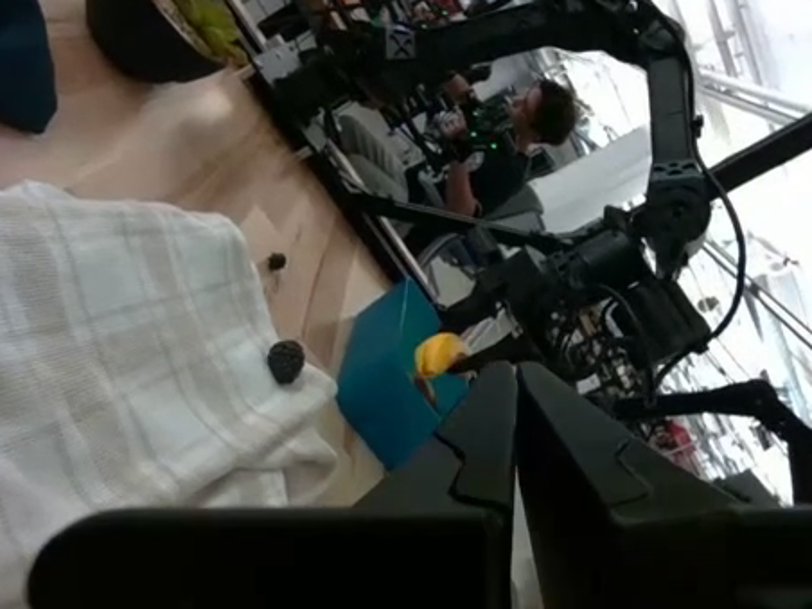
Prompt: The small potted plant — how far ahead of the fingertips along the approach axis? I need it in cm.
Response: 34.8 cm

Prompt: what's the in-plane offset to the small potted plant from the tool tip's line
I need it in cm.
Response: left: 22.8 cm and up: 9.5 cm

